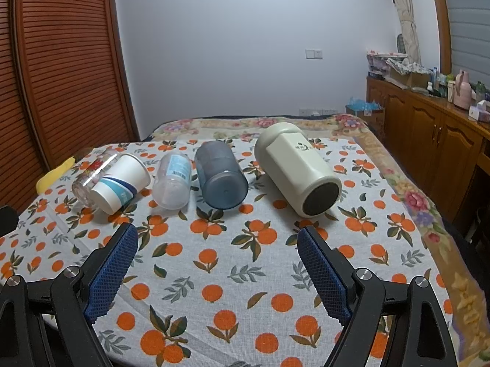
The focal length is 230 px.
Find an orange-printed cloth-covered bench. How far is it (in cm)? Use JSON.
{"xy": [223, 274], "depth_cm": 22.2}
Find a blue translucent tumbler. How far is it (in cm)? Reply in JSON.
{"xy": [219, 177], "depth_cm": 29.0}
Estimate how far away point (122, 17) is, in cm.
196.2
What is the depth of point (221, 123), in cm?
149.8
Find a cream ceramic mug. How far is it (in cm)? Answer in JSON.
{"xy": [297, 166], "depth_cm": 27.1}
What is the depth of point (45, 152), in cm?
75.1
